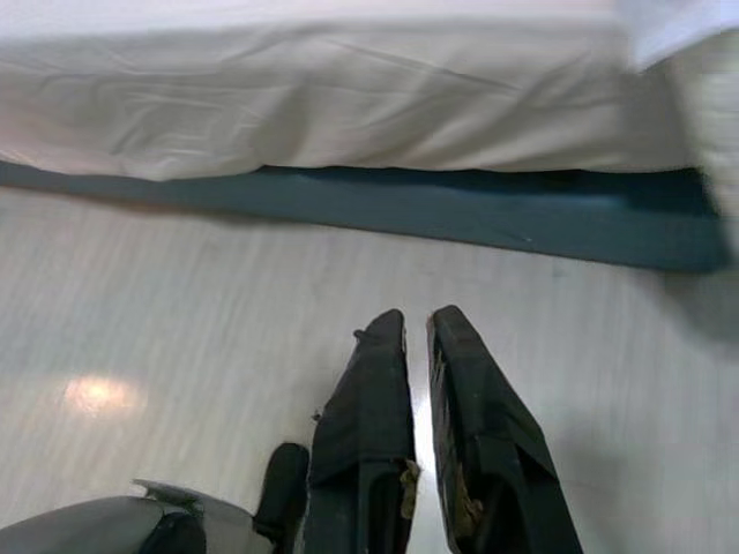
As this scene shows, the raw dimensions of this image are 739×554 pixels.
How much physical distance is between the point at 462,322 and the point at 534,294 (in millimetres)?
643

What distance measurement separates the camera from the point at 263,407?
0.727 metres

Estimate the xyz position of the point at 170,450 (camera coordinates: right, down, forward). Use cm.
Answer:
(-30.6, 27.5, 73.1)

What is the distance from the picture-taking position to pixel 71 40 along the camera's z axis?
1.435ft

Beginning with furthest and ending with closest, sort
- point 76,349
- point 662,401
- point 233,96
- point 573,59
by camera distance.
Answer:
point 76,349
point 662,401
point 233,96
point 573,59

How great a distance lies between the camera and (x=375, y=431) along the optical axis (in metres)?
0.067

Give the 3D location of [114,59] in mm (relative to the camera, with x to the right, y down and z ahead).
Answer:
(-234, -197, 435)

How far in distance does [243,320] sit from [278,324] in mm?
68

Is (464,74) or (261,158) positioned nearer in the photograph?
(464,74)

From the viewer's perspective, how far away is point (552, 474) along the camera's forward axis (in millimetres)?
66

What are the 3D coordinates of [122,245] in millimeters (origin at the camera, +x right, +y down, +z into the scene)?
(-486, -55, 937)

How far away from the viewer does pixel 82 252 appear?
96.2 centimetres

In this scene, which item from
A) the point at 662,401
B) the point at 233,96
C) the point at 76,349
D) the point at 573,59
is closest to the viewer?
the point at 573,59

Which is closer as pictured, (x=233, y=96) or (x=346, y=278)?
(x=233, y=96)

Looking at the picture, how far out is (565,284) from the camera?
68.9cm

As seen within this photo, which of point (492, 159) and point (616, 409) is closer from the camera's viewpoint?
point (492, 159)

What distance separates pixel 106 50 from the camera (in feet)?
1.408

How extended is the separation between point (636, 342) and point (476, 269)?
0.240 m

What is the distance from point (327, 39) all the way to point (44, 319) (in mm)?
868

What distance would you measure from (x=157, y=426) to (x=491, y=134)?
671 millimetres

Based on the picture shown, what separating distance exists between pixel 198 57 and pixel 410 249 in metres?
0.445

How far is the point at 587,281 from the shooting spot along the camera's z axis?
68.3 cm

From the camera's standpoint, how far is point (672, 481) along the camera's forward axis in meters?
0.594
